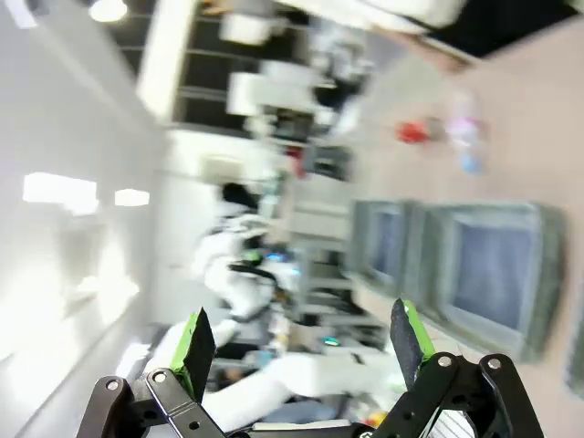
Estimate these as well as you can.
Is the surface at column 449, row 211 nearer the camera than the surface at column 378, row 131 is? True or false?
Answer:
True.
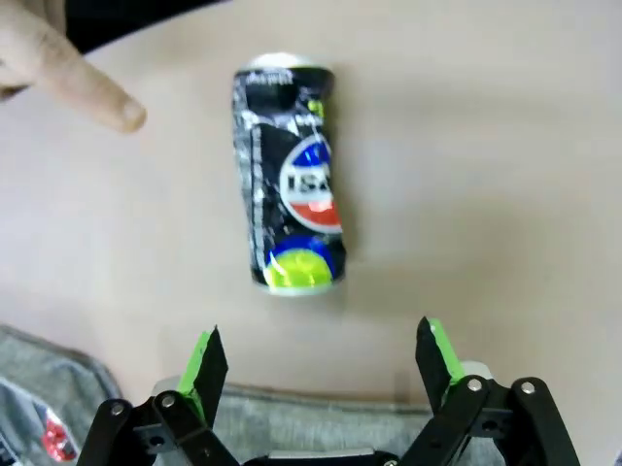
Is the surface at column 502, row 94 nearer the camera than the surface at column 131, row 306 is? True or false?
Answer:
True.
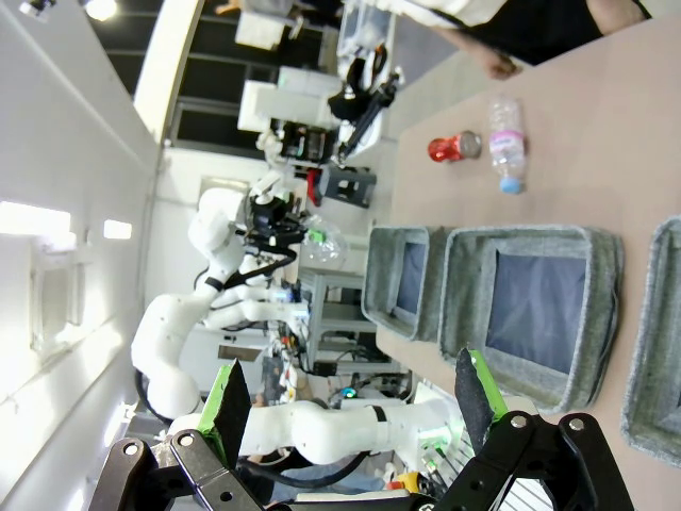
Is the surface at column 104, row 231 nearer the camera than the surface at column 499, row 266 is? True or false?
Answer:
False.
